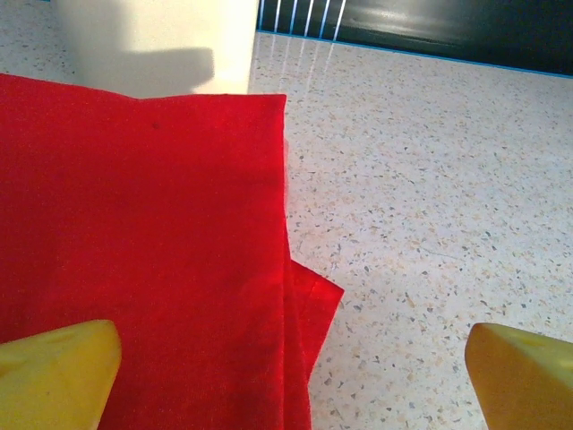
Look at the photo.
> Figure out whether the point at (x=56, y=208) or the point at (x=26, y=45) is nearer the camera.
the point at (x=56, y=208)
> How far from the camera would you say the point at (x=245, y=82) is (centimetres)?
about 25.7 cm
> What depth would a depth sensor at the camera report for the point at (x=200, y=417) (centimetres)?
about 11.8 cm
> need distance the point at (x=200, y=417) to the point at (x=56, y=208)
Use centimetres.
about 11.6 cm
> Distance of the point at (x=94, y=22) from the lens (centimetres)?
about 19.8 cm
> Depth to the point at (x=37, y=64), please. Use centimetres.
about 27.2 cm
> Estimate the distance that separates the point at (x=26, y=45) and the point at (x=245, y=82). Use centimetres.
about 19.3 cm
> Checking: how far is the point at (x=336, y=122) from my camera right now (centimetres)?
about 29.0 cm
